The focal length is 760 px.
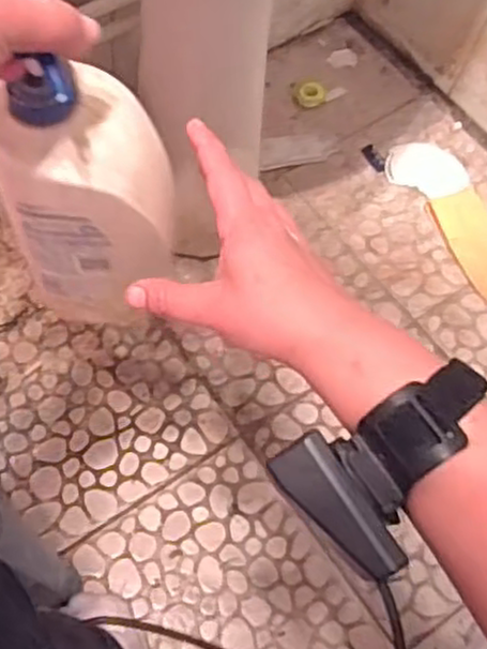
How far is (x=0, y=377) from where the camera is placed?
1.02 metres

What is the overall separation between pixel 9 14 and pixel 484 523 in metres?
0.28

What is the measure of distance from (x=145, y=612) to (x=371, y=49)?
39.52 inches

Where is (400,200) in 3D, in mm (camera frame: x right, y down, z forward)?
(242, -199, 1235)

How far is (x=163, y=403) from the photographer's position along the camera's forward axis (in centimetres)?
103.6

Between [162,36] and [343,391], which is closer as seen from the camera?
[343,391]

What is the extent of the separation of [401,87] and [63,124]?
1099 millimetres

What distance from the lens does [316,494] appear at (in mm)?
366

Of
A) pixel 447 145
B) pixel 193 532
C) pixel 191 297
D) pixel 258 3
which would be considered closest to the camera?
pixel 191 297

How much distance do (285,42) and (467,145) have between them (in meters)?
0.37

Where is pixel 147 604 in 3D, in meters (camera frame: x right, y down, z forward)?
(-0.119, 0.329, 0.925)

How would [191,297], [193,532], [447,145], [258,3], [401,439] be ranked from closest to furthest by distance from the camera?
[401,439] → [191,297] → [258,3] → [193,532] → [447,145]

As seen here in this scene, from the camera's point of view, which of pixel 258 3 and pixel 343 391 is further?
pixel 258 3

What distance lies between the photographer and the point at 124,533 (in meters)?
0.96

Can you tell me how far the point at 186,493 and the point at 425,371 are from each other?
675 millimetres

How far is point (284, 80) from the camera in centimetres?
129.7

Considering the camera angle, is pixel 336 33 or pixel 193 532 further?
pixel 336 33

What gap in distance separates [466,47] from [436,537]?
106.8 centimetres

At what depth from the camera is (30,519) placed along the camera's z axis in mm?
943

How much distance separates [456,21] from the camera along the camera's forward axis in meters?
1.23

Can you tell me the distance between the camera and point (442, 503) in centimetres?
34.7

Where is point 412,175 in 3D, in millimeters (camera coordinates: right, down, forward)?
(263, -242, 1246)

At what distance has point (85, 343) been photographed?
105.5cm
